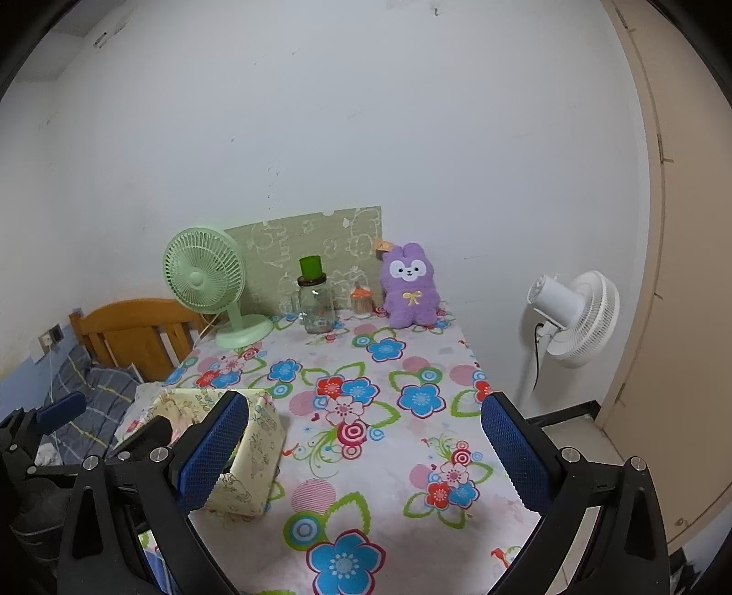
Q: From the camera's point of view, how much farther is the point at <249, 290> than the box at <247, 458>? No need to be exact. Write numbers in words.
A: Fifty-four centimetres.
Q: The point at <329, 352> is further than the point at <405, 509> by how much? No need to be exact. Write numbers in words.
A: Thirty-four centimetres.
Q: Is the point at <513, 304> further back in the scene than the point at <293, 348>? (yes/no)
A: Yes.
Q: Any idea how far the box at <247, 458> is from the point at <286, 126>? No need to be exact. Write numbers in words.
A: Seventy-four centimetres.
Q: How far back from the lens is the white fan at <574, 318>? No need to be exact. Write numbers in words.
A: Sixty centimetres.
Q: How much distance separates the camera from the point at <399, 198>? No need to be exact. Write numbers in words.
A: Sixty-nine centimetres.
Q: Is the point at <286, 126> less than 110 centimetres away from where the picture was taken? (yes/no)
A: Yes.
